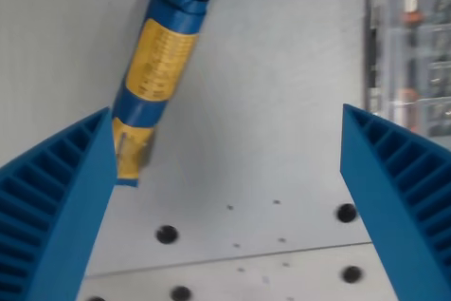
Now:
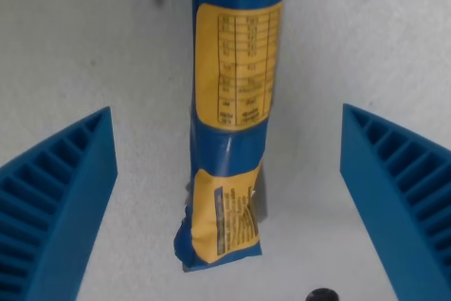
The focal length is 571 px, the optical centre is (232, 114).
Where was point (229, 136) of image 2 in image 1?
[141, 102]
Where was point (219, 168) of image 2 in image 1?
[128, 120]
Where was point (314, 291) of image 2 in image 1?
[163, 227]
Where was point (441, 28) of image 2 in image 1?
[288, 81]
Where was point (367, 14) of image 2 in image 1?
[247, 57]
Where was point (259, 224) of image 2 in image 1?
[143, 167]
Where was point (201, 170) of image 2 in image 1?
[117, 117]
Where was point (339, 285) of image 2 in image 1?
[181, 227]
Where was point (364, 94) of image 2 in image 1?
[232, 105]
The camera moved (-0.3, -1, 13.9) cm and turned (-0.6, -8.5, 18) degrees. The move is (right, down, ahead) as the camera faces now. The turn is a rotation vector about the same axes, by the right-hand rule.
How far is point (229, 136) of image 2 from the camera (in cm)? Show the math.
Same point in image 1: (141, 102)
Lens distortion: small
With the camera's turn undone = (141, 102) rotated by (0.6, 8.5, -18) degrees = (225, 112)
Disparity in y = 112 - 136 = -24 px
Pixels from centre = 112 - 114 = -2 px
Depth = (focal length × move down - pixels from centre × move ahead) / disparity = (571 × (-1) - (-2) × 13.9) / (-24) = (-571 - (-27.8)) / (-24) = -543.2 / (-24) = 22.6 cm
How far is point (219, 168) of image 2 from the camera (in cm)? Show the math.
Same point in image 1: (128, 120)
Lens distortion: small
With the camera's turn undone = (128, 120) rotated by (0.6, 8.5, -18) degrees = (218, 132)
Disparity in y = 132 - 168 = -36 px
Pixels from centre = 132 - 114 = 18 px
Depth = (focal length × move down - pixels from centre × move ahead) / disparity = (571 × (-1) - 18 × 13.9) / (-36) = (-571 - 250.2) / (-36) = -821.2 / (-36) = 22.8 cm
